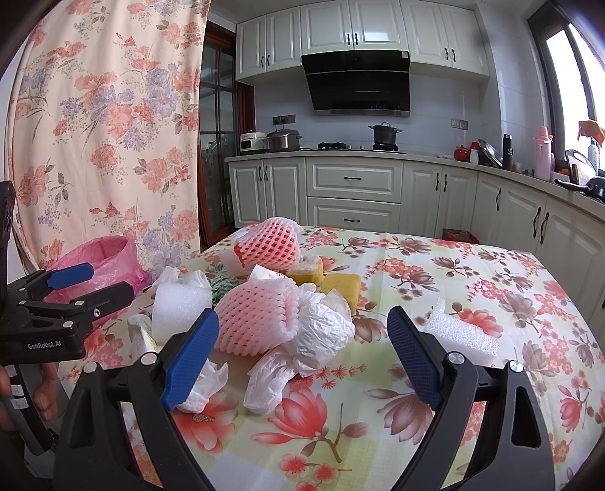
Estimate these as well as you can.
The actual distance between the spot at column 448, row 335 and the spot at column 212, row 186 is close to 92.0 inches.
As the crow flies, the spot at column 485, row 190 to the spot at column 248, row 168 is 73.6 inches.
The spot at column 193, row 255 has a depth from the camera of 32.1 inches.
In the real scene, the spot at column 391, row 431 and the spot at column 193, row 255 are separated by 33.3 inches, point to point.
The z-distance from the camera to the spot at column 448, row 335 is 6.7 inches.
The spot at column 212, row 186 sits 84.1 inches from the camera.
The camera is separated from the spot at column 248, row 168 by 75.3 inches.
The depth of the spot at column 485, row 190 exceeds that of the spot at column 391, row 431 by 39.6 inches.
